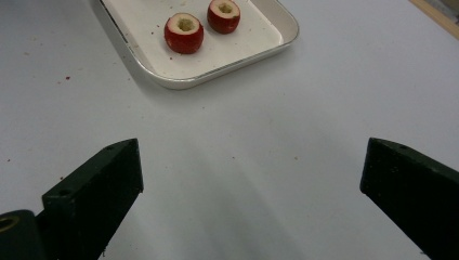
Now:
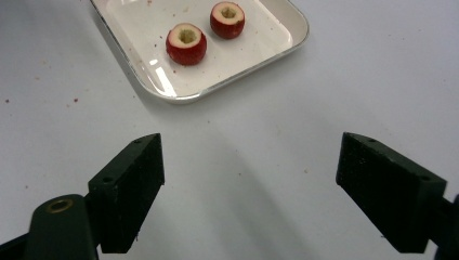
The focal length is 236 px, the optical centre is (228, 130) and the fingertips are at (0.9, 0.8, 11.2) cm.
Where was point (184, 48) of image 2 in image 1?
[183, 35]
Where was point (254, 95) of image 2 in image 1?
[247, 87]
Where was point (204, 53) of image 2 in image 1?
[200, 43]
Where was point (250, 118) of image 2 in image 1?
[243, 107]
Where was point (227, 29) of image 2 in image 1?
[224, 24]
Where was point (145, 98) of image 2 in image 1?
[140, 81]
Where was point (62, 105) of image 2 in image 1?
[52, 82]
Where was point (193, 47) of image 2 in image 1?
[191, 34]
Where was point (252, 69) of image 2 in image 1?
[246, 61]
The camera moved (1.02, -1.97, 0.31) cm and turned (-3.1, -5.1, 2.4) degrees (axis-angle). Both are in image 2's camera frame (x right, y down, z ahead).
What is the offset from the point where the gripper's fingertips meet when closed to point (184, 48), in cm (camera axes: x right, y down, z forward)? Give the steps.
Match in image 1: (183, 35)
Lens distortion: small
With the camera's turn undone = (183, 35) rotated by (3.1, 5.1, -2.4) degrees = (199, 23)
Disparity in y = 23 - 48 = -25 px
Pixels from centre = 23 - 130 = -107 px
Depth = (focal length * move down - pixels from centre * move ahead) / disparity = (236 * (-1.97) - (-107) * 0.31) / (-25) = (-464.92 - (-33.17)) / (-25) = -431.75 / (-25) = 17.3 cm
Right of the camera = (x - centre x) * depth / focal length = (184 - 228) * 17.3 / 236 = -3.2 cm
Down from the camera = (y - centre y) * depth / focal length = (48 - 130) * 17.3 / 236 = -6.0 cm
From the fingertips = (right, down, depth) - fingertips = (-3.2, -6.0, 17.3) - (0.9, 0.8, 11.2) = (-4.1, -6.8, 6.1) cm
Between the fingers? no
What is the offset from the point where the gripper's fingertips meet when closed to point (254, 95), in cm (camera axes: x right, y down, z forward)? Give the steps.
Match in image 1: (247, 87)
Lens distortion: small
With the camera's turn undone = (247, 87) rotated by (3.1, 5.1, -2.4) degrees = (267, 72)
Disparity in y = 72 - 95 = -23 px
Pixels from centre = 72 - 130 = -58 px
Depth = (focal length * move down - pixels from centre * move ahead) / disparity = (236 * (-1.97) - (-58) * 0.31) / (-23) = (-464.92 - (-17.98)) / (-23) = -446.94 / (-23) = 19.4 cm
Right of the camera = (x - centre x) * depth / focal length = (254 - 228) * 19.4 / 236 = 2.1 cm
Down from the camera = (y - centre y) * depth / focal length = (95 - 130) * 19.4 / 236 = -2.9 cm
From the fingertips = (right, down, depth) - fingertips = (2.1, -2.9, 19.4) - (0.9, 0.8, 11.2) = (1.2, -3.7, 8.2) cm
Between the fingers? no
